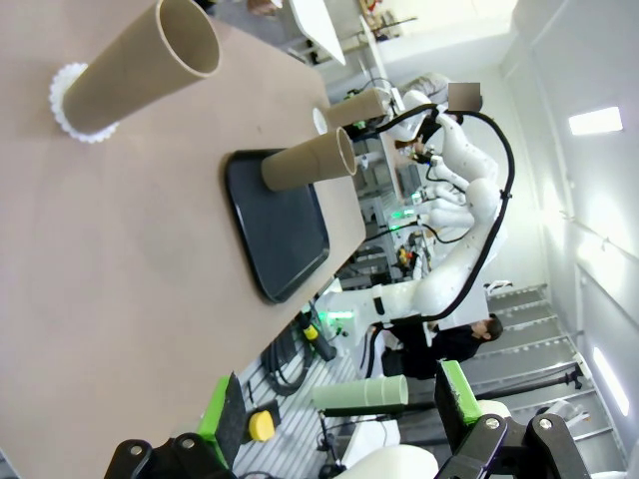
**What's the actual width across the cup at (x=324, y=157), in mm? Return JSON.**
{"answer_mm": 72}

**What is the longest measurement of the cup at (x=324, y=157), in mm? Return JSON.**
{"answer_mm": 170}

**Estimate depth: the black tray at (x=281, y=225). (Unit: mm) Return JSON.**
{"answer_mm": 685}

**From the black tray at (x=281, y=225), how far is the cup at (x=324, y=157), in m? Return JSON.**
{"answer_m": 0.163}

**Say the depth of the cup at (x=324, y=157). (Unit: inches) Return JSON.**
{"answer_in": 23.4}

